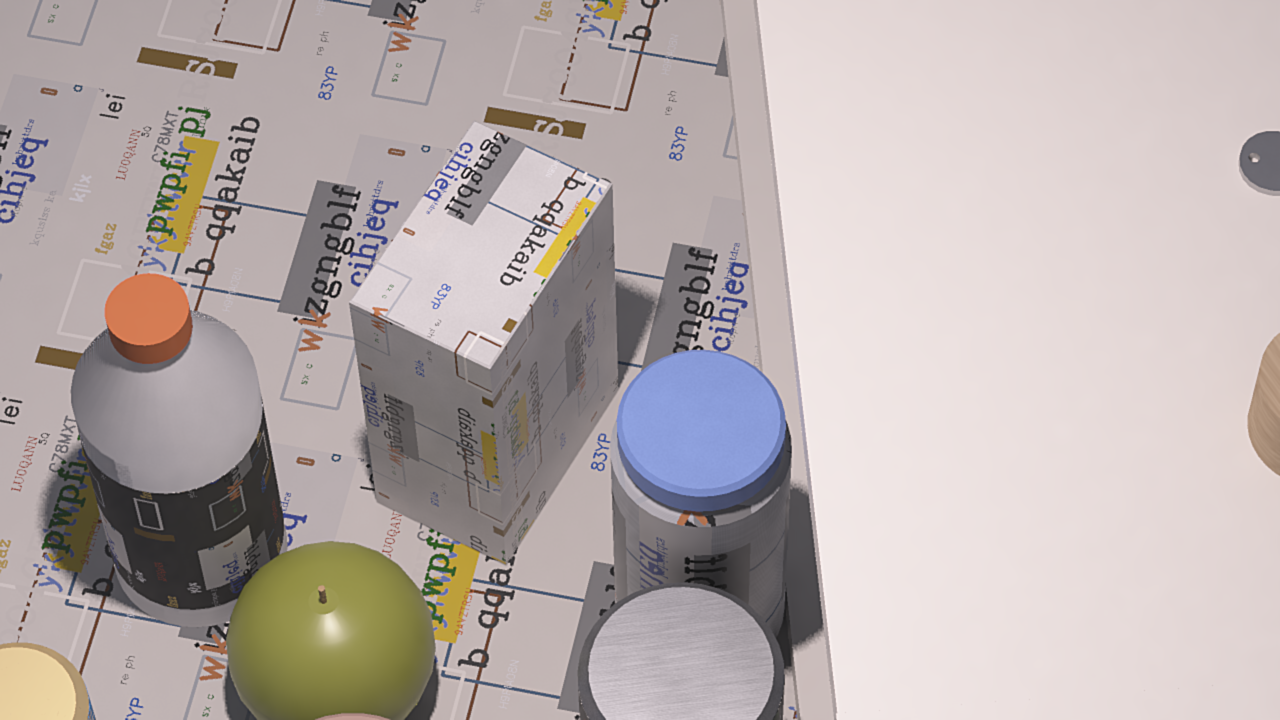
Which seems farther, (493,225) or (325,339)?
(325,339)

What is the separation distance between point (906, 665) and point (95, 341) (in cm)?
33.5

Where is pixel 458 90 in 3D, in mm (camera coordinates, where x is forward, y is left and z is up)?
(1664, 77, 114)

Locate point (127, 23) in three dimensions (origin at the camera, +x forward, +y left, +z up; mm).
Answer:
(1683, 219, 144)

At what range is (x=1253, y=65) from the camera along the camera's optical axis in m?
1.436

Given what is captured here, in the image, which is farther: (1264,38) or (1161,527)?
(1264,38)

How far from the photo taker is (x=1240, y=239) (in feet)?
4.587

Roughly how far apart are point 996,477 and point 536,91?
38.6 centimetres

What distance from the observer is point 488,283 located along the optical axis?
143.5cm

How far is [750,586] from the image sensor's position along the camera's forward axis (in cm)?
145.9

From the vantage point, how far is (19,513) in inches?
61.49

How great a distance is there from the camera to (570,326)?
148.7 centimetres

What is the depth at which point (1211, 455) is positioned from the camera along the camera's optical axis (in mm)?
1353

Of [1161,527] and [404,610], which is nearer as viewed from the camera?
[1161,527]

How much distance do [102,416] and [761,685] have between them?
25.7 cm

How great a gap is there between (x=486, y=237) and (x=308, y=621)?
0.514 feet

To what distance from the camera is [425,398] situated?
1464 mm

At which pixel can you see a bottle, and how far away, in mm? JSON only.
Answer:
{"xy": [177, 453], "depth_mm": 1424}
